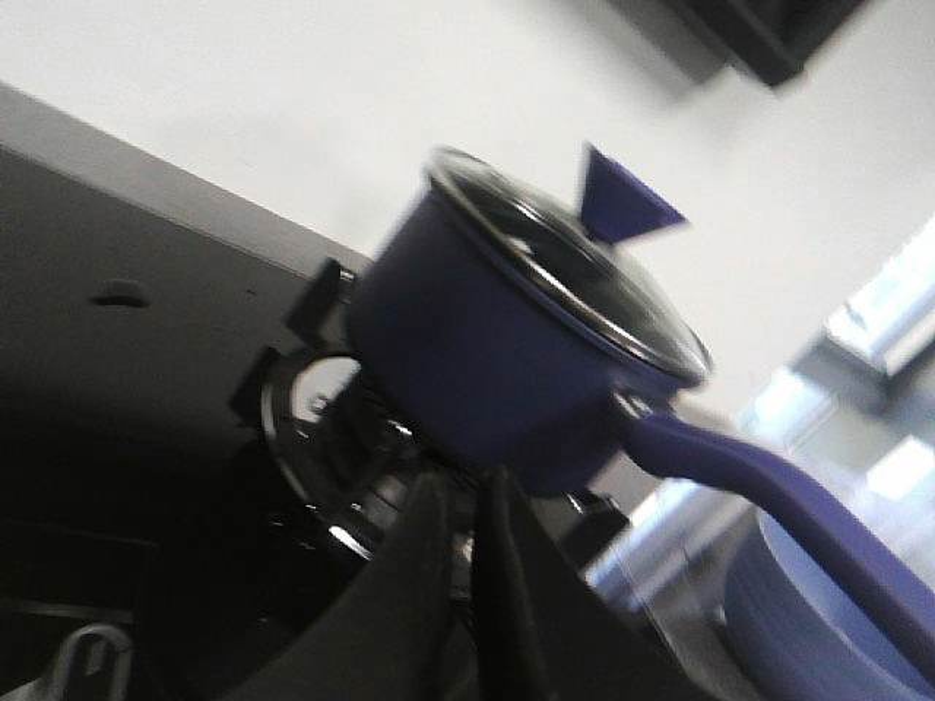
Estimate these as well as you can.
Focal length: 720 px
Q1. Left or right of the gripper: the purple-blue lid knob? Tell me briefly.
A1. From what I can see, right.

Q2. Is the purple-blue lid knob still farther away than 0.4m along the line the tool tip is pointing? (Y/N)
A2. N

